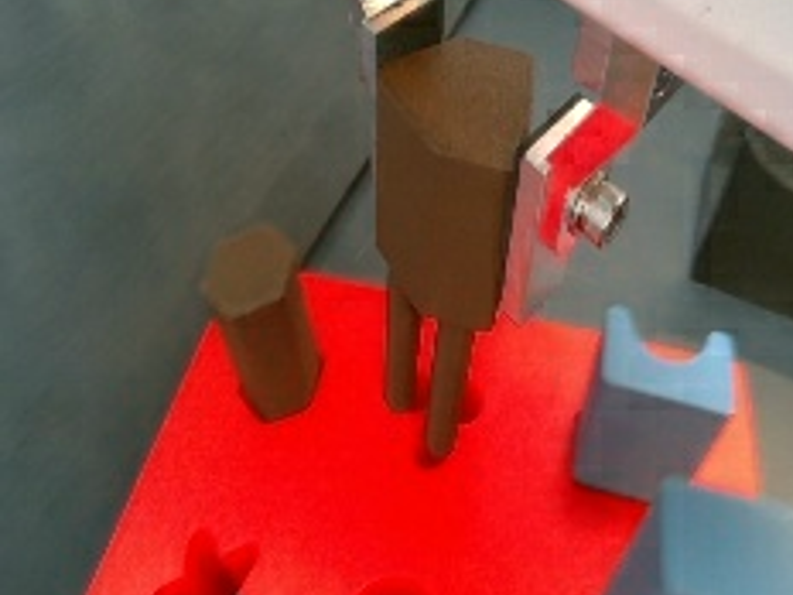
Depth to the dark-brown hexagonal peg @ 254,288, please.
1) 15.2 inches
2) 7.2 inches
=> 2
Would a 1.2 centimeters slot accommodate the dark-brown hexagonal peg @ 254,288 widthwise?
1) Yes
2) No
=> 2
